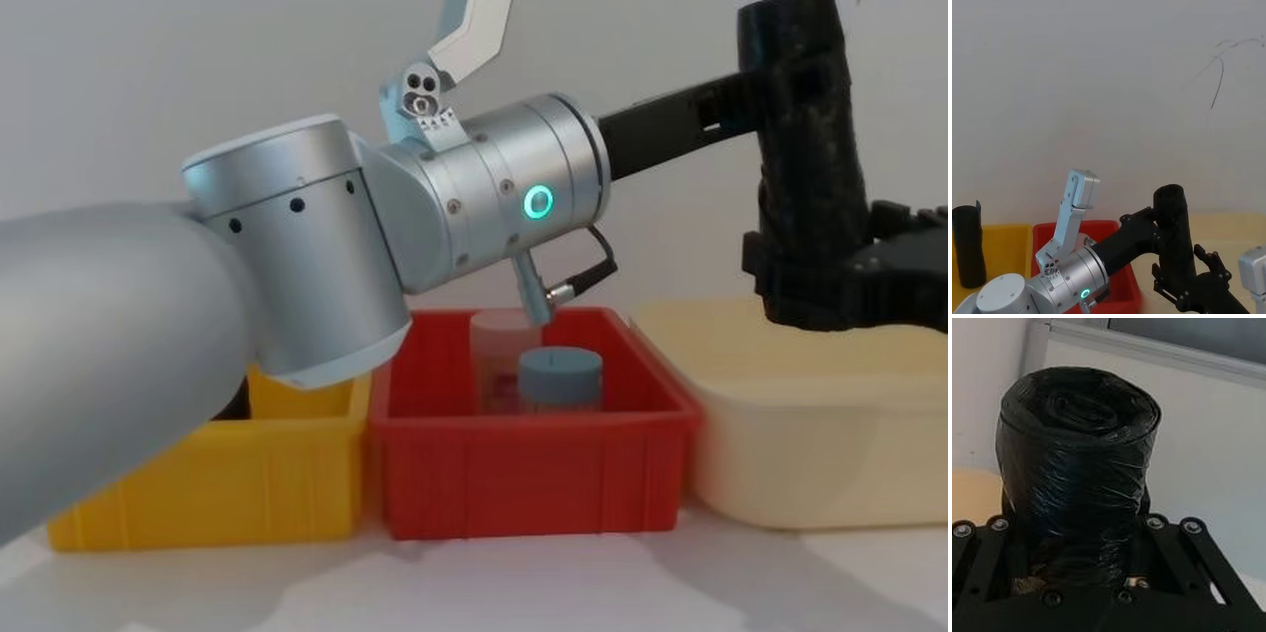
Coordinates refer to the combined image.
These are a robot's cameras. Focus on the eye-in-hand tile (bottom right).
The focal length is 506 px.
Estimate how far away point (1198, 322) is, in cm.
108.6
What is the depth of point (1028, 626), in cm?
11.3
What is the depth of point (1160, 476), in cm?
71.9
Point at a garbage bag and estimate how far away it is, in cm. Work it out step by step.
Location: (1076, 468)
Opposite edges: (1002, 478), (1146, 478)
Span in pixels = 1146 - 1002 = 144 px
Physical span ≈ 4.3 cm
Depth = focal length * physical span / span in pixels = 506 * 4.3 / 144 = 15.1 cm
